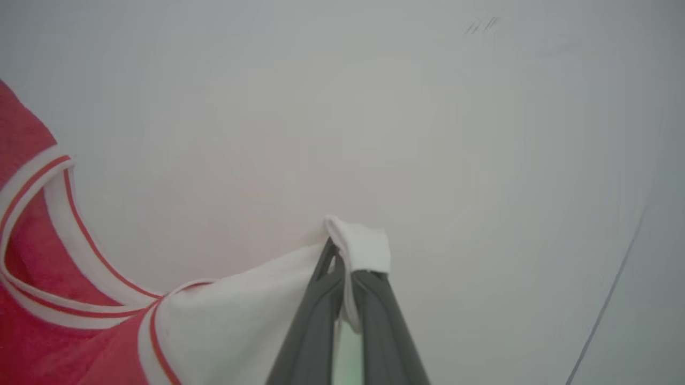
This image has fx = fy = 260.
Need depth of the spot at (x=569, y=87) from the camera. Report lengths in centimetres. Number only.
38.4
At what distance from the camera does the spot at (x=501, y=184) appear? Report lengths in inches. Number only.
15.4
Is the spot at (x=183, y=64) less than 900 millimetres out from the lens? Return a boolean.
true
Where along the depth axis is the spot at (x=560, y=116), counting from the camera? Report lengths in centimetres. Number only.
38.4
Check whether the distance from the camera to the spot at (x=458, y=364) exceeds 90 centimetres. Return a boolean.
false
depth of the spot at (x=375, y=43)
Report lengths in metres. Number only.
0.415
